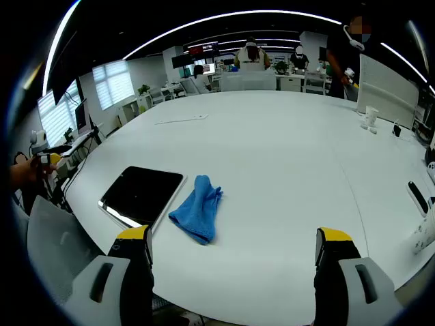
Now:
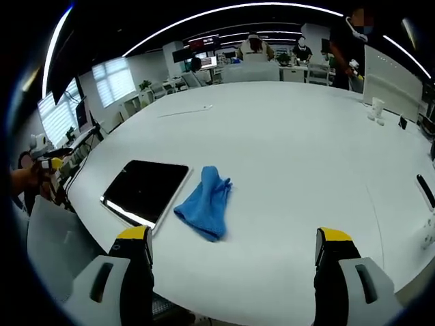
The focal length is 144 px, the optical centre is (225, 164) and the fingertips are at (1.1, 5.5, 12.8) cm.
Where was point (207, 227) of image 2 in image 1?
[199, 231]
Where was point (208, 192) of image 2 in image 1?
[201, 199]
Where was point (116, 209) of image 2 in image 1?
[112, 213]
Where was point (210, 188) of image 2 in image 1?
[202, 196]
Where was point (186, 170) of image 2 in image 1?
[181, 178]
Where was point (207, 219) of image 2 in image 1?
[199, 224]
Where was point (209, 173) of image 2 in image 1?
[201, 182]
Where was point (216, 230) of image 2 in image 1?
[206, 234]
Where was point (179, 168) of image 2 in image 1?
[174, 175]
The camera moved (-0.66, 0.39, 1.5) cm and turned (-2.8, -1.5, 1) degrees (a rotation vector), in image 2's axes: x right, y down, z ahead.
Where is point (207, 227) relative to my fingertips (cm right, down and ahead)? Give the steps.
Match in image 1: (199, 231)
Lens distortion: small
Corrected for the turn = (199, 231) rotated by (2.8, 1.5, -1) degrees = (204, 223)
Shift in y = 223 - 227 = -4 px, too small to triangulate
Depth ≈ 16.9 cm
Right of the camera ≈ -2.3 cm
Down from the camera ≈ 7.9 cm
From the fingertips = (right, down, depth) - fingertips = (-2.3, 7.9, 16.9) - (1.1, 5.5, 12.8) = (-3.4, 2.4, 4.1) cm
Between the fingers? no
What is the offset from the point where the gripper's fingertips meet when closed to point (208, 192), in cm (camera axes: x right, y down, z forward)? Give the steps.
Match in image 1: (201, 199)
Lens distortion: small
Corrected for the turn = (201, 199) rotated by (2.8, 1.5, -1) degrees = (206, 192)
Shift in x = 206 - 208 = -2 px, too small to triangulate
Depth ≈ 21.5 cm
Right of the camera = (x - centre x) * depth / focal length = (208 - 225) * 21.5 / 144 = -2.5 cm
Down from the camera = (y - centre y) * depth / focal length = (192 - 164) * 21.5 / 144 = 4.2 cm
From the fingertips = (right, down, depth) - fingertips = (-2.5, 4.2, 21.5) - (1.1, 5.5, 12.8) = (-3.6, -1.3, 8.7) cm
Between the fingers? no
